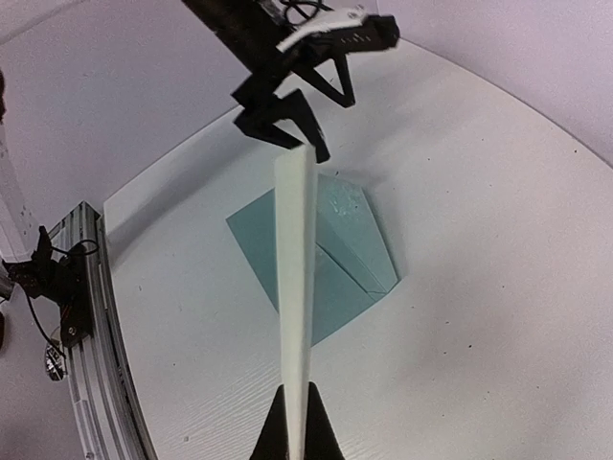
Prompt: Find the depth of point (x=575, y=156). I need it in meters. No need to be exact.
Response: roughly 0.34 m

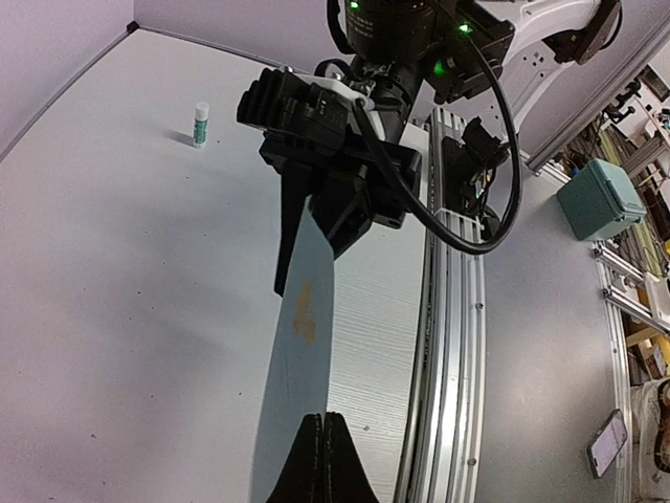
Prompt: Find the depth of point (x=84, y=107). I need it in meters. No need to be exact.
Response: roughly 0.49 m

